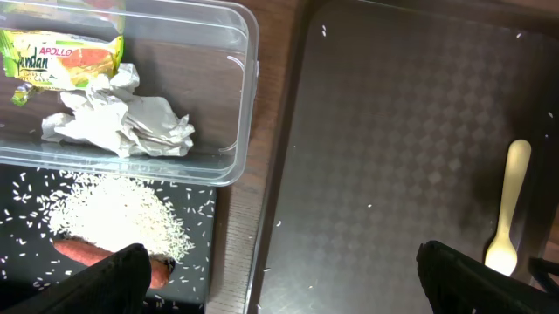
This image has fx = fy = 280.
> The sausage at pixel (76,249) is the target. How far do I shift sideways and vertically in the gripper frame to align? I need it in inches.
Go 8.9 inches left and 6.1 inches down.
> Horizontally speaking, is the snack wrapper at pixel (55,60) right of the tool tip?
No.
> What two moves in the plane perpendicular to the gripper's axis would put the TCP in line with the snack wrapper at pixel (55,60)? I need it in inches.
Shift 8.8 inches left and 1.4 inches up.
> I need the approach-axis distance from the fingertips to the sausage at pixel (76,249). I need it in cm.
That'd be 16.2 centimetres.
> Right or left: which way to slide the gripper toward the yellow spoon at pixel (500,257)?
Right!
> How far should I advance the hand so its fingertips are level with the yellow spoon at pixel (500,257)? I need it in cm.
Roughly 15.6 centimetres ahead of the tips.
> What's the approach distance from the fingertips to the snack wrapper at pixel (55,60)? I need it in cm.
About 21.9 centimetres, forward only.
